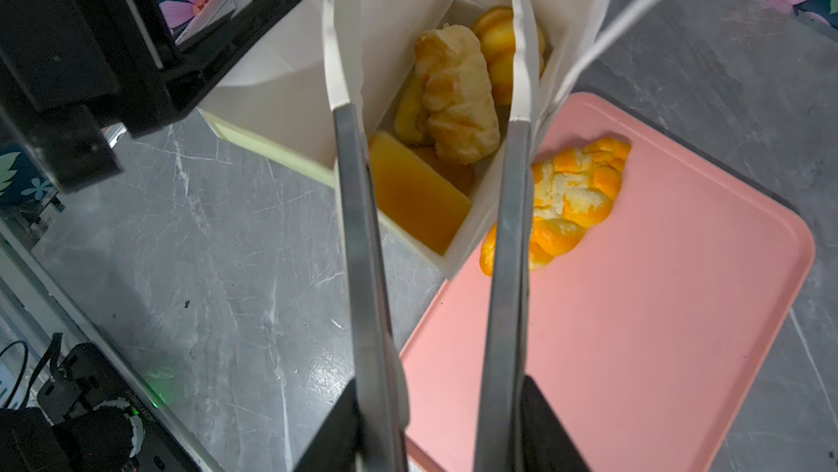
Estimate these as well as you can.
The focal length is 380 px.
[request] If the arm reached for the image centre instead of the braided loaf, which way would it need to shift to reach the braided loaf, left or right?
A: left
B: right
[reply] B: right
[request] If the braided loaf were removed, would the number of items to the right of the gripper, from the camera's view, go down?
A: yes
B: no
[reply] A: yes
